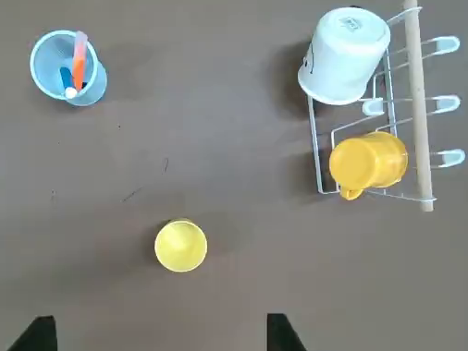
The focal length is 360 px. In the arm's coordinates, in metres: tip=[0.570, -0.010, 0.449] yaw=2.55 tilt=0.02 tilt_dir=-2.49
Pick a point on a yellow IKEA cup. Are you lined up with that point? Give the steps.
Yellow IKEA cup: pixel (371, 161)
Where the gripper would land: (178, 198)
Offset right in the picture ≈ 0.234 m
Offset up in the picture ≈ 0.061 m
Picture right, in the arm's axes = (cos(yaw), sin(yaw)) = (cos(2.55), sin(2.55)) = (-0.830, 0.558)
Picture up, in the arm's axes = (-sin(yaw), cos(yaw)) = (-0.558, -0.830)
Move = offset right × picture right + offset up × picture up = 0.234 × (-0.830, 0.558) + 0.061 × (-0.558, -0.830) = (-0.228, 0.080) m
New position = tip + move = (0.570, -0.010) + (-0.228, 0.080) = (0.342, 0.070) m
Length of the move = √((-0.228)² + 0.080²) = 0.242 m
Lined up (within 0.02 m)? 0.242 ≥ 0.02, so no
